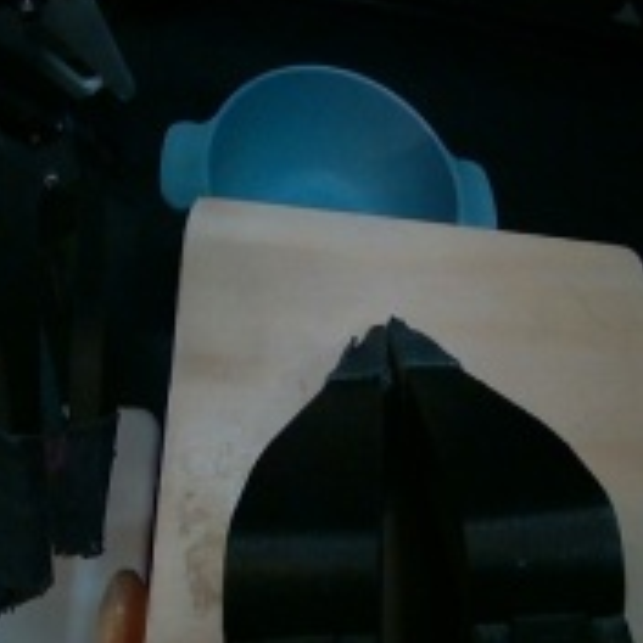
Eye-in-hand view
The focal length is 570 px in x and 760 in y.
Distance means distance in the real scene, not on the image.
- What is the direct line distance between the spot at 250,619 and the spot at 323,440? No need to be exact.
- They're about 1 in apart.
- distance camera the spot at 250,619
No need to be exact.
- The spot at 250,619 sits about 3 in away.
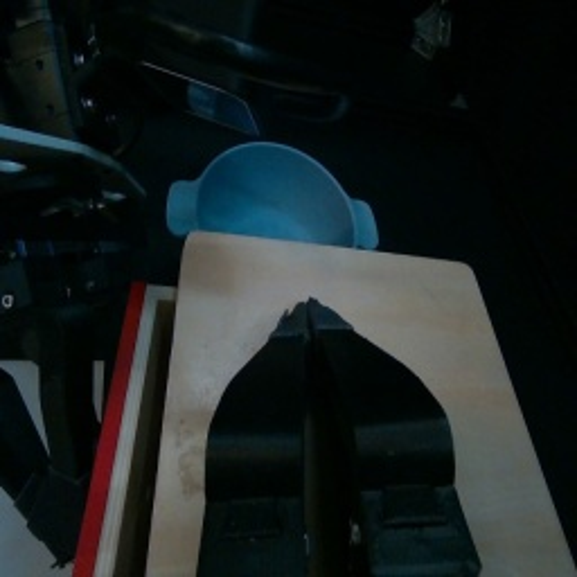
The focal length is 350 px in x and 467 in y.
- What is the direct line distance between the spot at 368,413 and the spot at 267,526? No need to be exact.
- They're about 1 in apart.
- distance camera the spot at 400,458
No need to be exact.
- The spot at 400,458 sits about 3 in away.
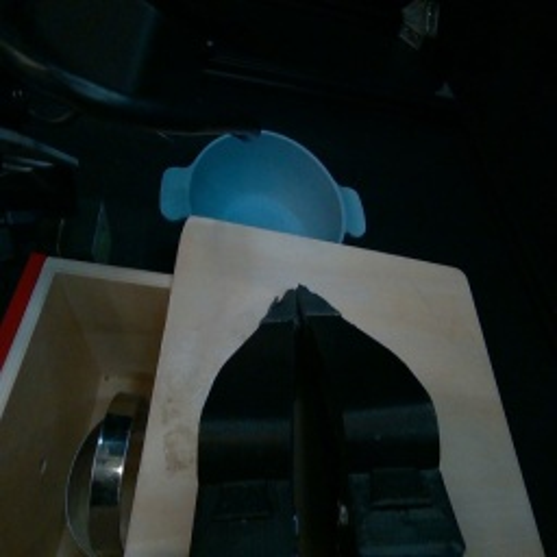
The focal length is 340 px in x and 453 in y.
- distance camera the spot at 403,399
No need to be exact.
- The spot at 403,399 sits about 3 in away.
